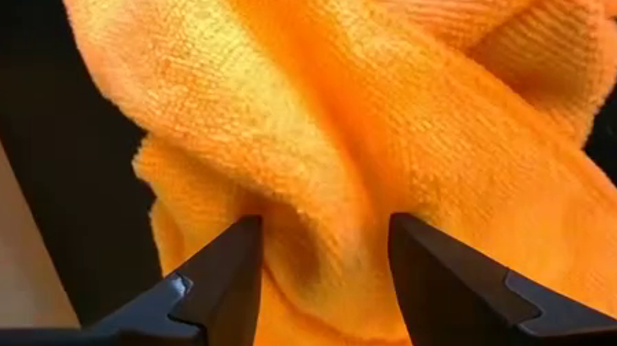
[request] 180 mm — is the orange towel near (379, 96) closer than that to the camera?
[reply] yes
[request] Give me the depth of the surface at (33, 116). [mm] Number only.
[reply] 196
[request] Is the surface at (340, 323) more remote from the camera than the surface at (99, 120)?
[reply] no
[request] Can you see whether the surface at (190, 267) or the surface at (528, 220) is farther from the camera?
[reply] surface at (528, 220)
